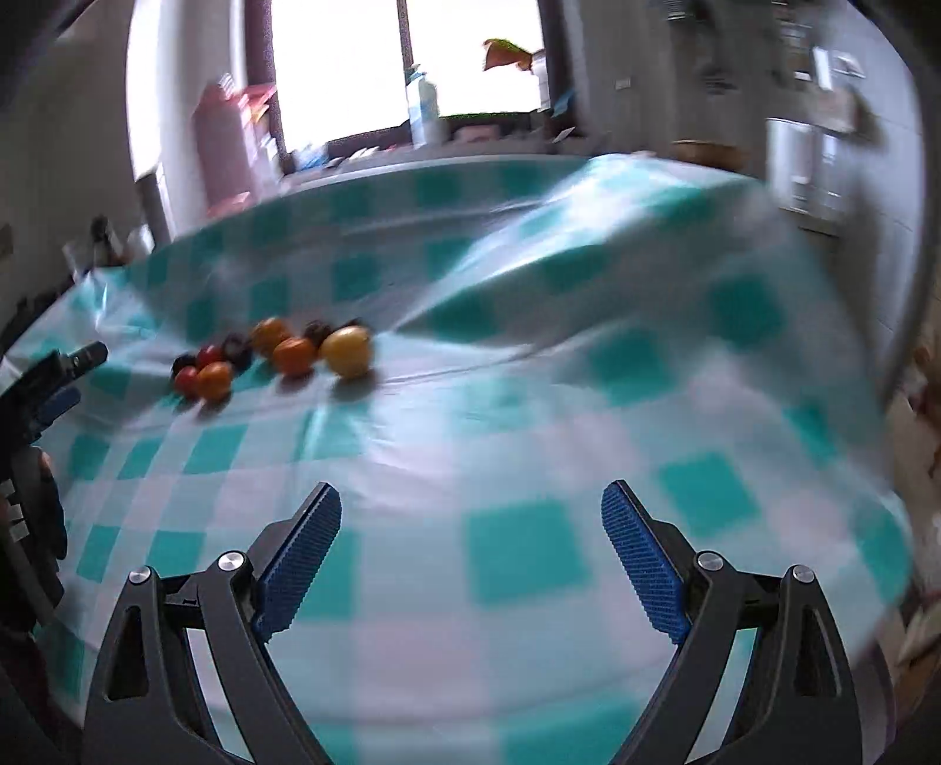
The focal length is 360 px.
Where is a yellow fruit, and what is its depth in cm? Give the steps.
Position in the image: (347, 349)
Edges: (344, 327), (348, 380)
Size in the image = sqrt((348 - 344)^2 + (380 - 327)^2) = 53 px
True size ≈ 4.5 cm
Depth = focal length * true size / size in the image = 360 * 4.5 / 53 = 30.6 cm
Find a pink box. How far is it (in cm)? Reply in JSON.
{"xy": [230, 140], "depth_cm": 46.5}
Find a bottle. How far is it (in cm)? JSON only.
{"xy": [424, 109], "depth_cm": 79.3}
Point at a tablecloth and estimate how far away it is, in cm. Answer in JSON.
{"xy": [529, 547], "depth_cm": 16.7}
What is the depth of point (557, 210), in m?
0.359
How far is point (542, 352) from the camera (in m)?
0.287
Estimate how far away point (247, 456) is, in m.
0.237
